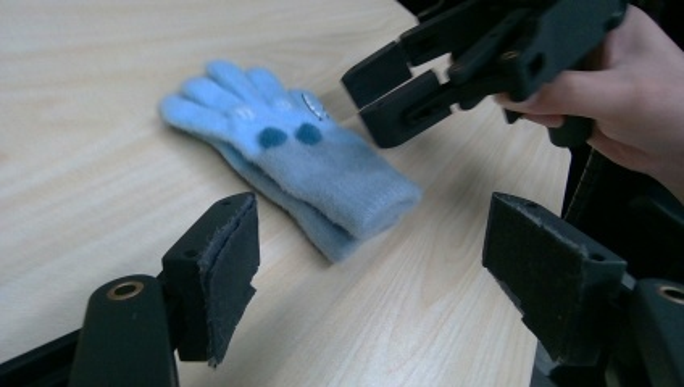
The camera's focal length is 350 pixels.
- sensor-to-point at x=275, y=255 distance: 0.160 m
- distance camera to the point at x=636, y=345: 0.061 m
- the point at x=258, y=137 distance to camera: 0.165 m
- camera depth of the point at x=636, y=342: 0.061 m
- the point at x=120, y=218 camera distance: 0.139 m
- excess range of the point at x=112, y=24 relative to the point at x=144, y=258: 0.066 m
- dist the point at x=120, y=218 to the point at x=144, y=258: 0.020 m
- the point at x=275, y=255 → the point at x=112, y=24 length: 0.167 m
